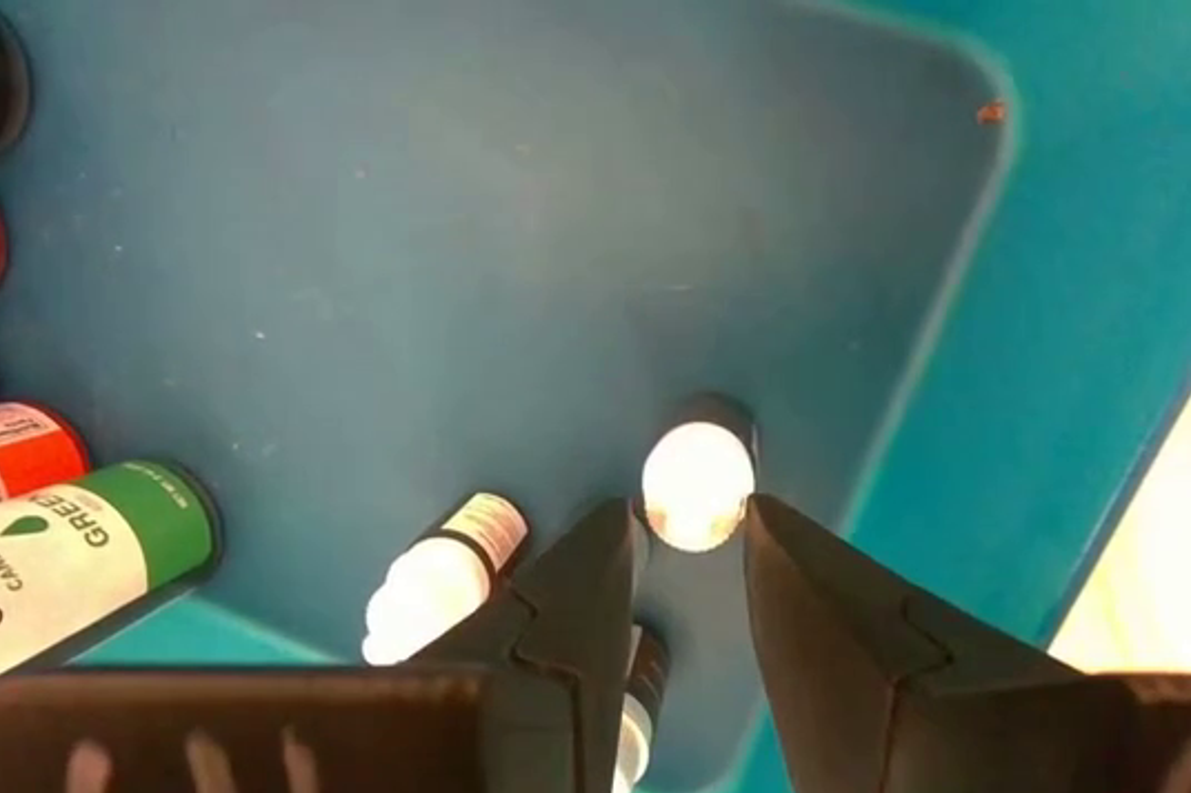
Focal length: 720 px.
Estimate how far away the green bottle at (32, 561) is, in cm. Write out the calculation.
Actual size: about 2.9 cm
Edges: (2, 502), (72, 636)
Size in pixels = sqrt((72 - 2)^2 + (636 - 502)^2) = 151 px
Depth = focal length * actual size / size in pixels = 720 * 2.9 / 151 = 13.8 cm
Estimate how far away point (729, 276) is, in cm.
13.7
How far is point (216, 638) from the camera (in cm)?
17.7
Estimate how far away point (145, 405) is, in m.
0.17
